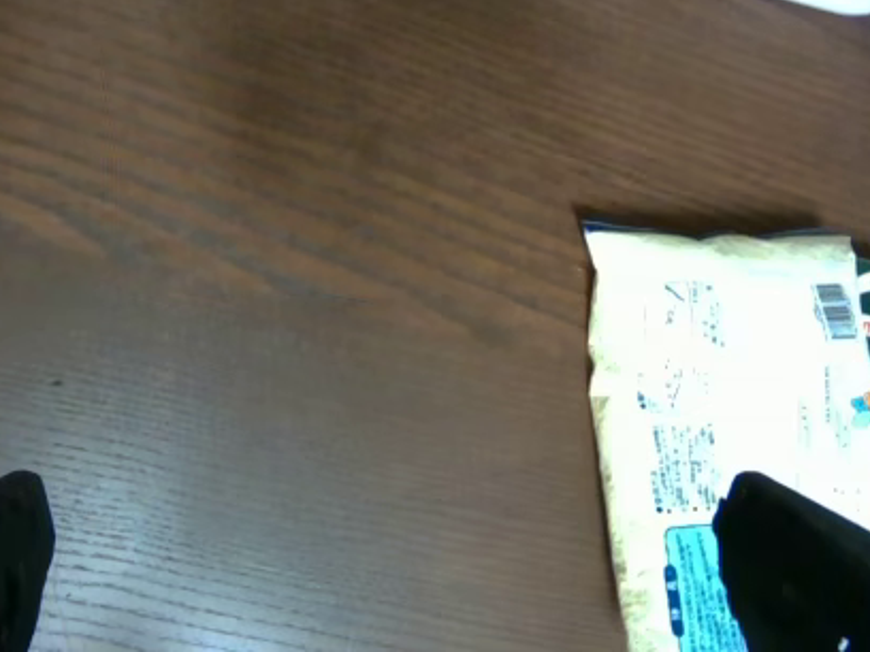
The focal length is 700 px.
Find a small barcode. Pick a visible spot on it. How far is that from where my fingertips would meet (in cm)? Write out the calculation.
Where the fingertips would meet: at (372, 514), depth ≈ 9.5 cm
Small barcode: at (834, 303), depth ≈ 29.8 cm
Forward = object depth - fingertip depth = 29.8 - 9.5 = 20.3 cm
Right of the fingertips ≈ 19.8 cm
Down from the fingertips ≈ -1.9 cm
Total distance = sqrt(forward^2 + right^2 + down^2) = sqrt(20.3^2 + 19.8^2 + (-1.9)^2) = 28.4 cm
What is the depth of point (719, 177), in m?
0.34
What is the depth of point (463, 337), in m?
0.31
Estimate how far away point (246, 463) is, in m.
0.29
